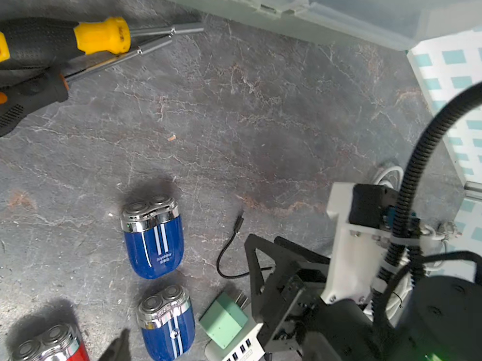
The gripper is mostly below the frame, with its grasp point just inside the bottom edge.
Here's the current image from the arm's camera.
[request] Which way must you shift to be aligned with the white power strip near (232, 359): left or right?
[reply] Right.
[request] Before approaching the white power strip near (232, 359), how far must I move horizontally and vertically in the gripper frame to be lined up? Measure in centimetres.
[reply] 2.4 cm to the right, 26.8 cm down.
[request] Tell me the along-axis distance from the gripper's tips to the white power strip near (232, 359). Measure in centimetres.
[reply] 19.0 cm.
